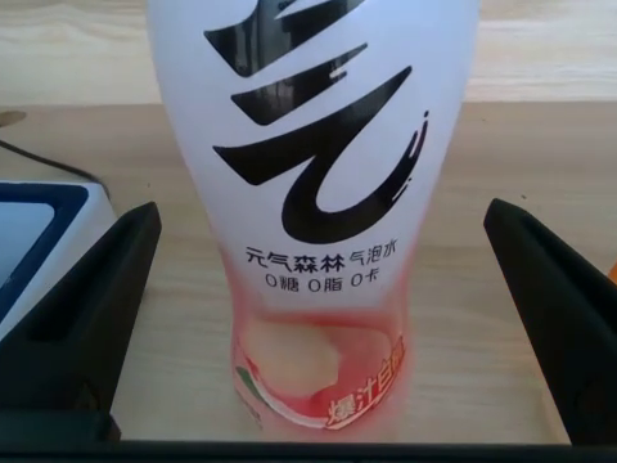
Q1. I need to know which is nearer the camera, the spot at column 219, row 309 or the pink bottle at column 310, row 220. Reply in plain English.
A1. Of the pink bottle at column 310, row 220 and the spot at column 219, row 309, the one nearer the lens is the pink bottle at column 310, row 220.

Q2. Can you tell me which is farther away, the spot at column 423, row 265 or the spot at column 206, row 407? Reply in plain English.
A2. Out of the spot at column 423, row 265 and the spot at column 206, row 407, the one further from the camera is the spot at column 423, row 265.

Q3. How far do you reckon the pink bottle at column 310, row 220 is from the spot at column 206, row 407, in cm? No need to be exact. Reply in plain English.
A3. distance from the pink bottle at column 310, row 220 to the spot at column 206, row 407 is roughly 13 cm

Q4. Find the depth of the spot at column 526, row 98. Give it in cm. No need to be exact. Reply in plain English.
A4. Measured from the camera, the spot at column 526, row 98 is 41 cm away.

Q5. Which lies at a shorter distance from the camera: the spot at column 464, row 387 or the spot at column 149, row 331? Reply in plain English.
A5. Depth-wise, of the spot at column 464, row 387 and the spot at column 149, row 331, the nearer is the spot at column 464, row 387.

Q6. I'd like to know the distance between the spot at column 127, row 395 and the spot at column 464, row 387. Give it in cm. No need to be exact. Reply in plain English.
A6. The spot at column 464, row 387 lies at a distance from the spot at column 127, row 395 of about 15 cm.

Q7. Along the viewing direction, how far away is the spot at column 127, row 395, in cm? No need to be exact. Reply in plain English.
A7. The spot at column 127, row 395 appears at a camera distance of 18 cm.

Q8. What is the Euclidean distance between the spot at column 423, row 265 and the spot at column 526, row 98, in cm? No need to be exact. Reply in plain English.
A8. The spot at column 526, row 98 lies at a distance from the spot at column 423, row 265 of about 27 cm.

